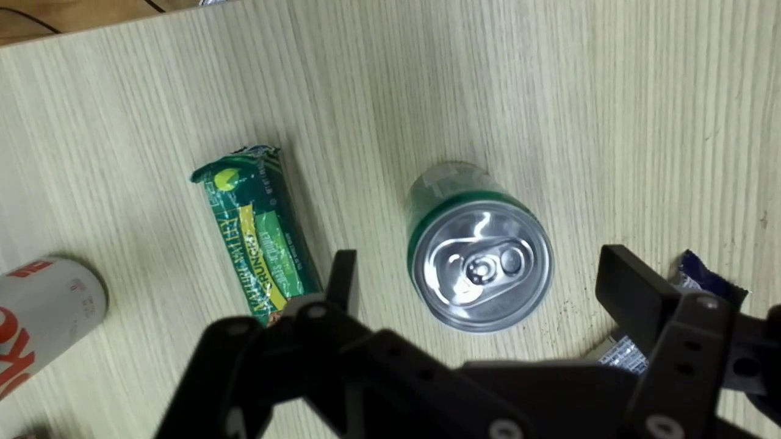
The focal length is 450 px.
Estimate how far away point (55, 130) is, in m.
0.26
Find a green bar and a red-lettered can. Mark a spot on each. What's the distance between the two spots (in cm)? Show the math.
Green bar: at (259, 238), depth ≈ 25.1 cm
Red-lettered can: at (48, 322), depth ≈ 24.0 cm
Gap in the image plane ≈ 11.9 cm
Depth gap = 25.1 - 24.0 = 1.1 cm
Straight-line distance = √(gap in the image plane² + depth gap²) = √(11.9² + 1.1²) = 12.0 cm
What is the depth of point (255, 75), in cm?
25.1
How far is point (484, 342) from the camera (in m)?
0.29
